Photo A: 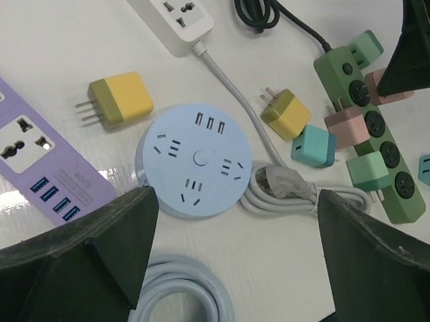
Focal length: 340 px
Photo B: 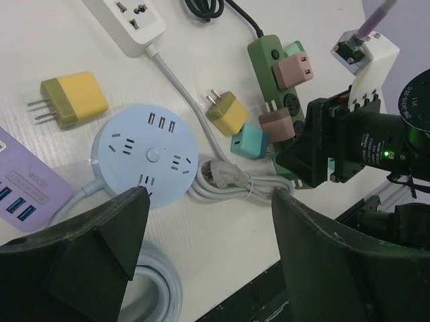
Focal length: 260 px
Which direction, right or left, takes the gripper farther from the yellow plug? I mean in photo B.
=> Right
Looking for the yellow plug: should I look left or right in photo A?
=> Right
